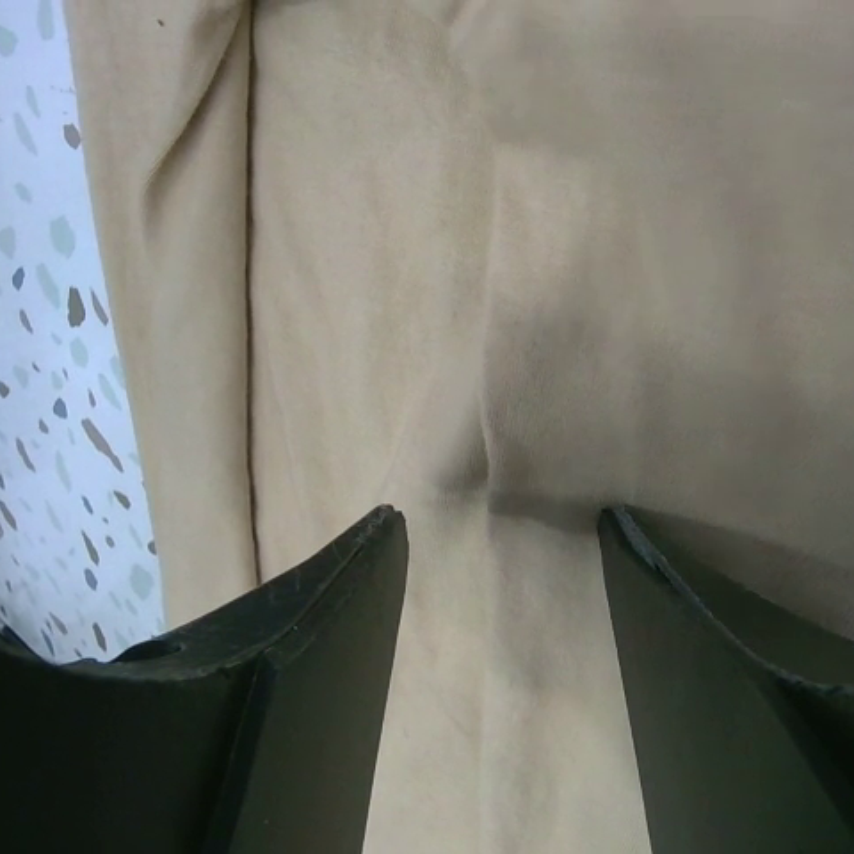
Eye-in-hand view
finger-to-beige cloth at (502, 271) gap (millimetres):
52
